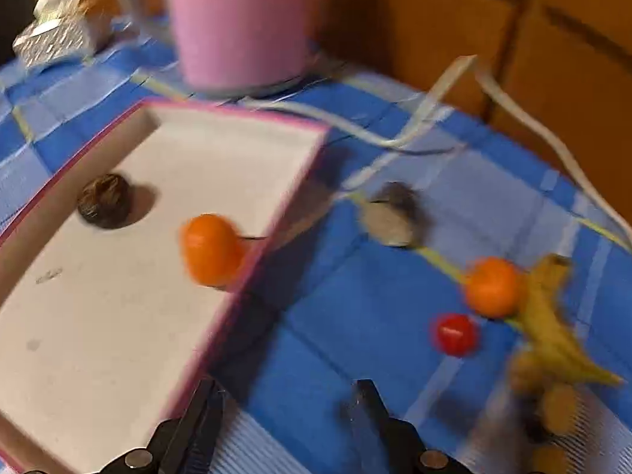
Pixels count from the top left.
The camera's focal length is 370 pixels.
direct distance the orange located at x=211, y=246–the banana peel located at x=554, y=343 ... 8 inches
